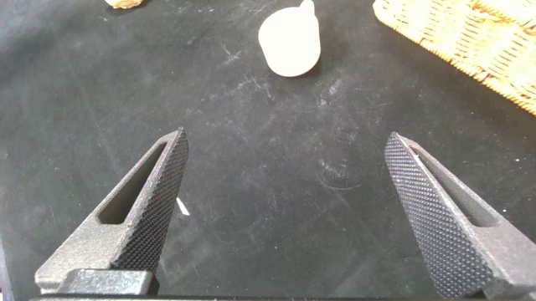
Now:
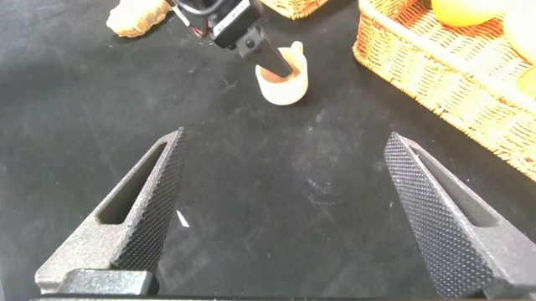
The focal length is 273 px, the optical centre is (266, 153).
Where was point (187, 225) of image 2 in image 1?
[187, 213]
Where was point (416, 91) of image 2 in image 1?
[453, 53]
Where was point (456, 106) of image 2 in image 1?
[506, 68]
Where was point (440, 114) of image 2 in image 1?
[483, 79]
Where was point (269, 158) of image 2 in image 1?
[276, 137]
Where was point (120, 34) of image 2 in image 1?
[114, 6]
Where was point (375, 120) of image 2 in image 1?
[400, 90]
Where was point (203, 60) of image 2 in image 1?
[203, 29]
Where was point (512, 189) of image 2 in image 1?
out of view
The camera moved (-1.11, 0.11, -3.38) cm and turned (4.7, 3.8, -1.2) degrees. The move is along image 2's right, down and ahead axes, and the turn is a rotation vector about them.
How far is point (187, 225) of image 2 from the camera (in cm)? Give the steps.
Match in image 1: (187, 213)
Lens distortion: small
With the camera's turn undone = (187, 213) rotated by (-4.7, -3.8, 1.2) degrees = (163, 237)
Shift in x = 163 - 187 = -24 px
Pixels from centre = 163 - 266 = -103 px
Depth = (focal length * move right - pixels from centre * move ahead) / shift = (273 * (-1.11) - (-103) * (-3.38)) / (-24) = (-303.03 - 348.14) / (-24) = -651.17 / (-24) = 27.1 cm
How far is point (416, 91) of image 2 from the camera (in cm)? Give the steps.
Match in image 1: (453, 53)
Lens distortion: small
With the camera's turn undone = (453, 53) rotated by (-4.7, -3.8, 1.2) degrees = (425, 85)
Shift in x = 425 - 416 = 9 px, too small to triangulate
Depth by eye ~ 27.7 cm
